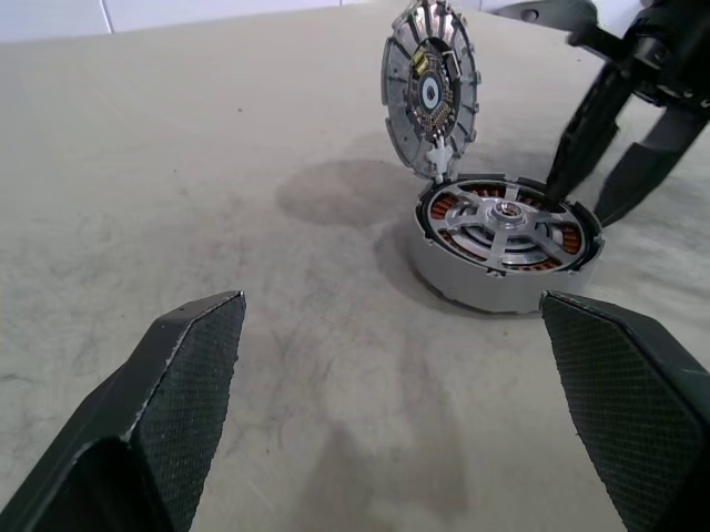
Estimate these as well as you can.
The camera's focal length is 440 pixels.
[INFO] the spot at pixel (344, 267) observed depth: 0.22 m
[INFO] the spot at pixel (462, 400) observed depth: 0.16 m
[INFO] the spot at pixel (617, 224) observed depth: 0.26 m
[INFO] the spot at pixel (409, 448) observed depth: 0.15 m
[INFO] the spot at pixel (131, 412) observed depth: 0.06 m
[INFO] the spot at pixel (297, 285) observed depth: 0.21 m
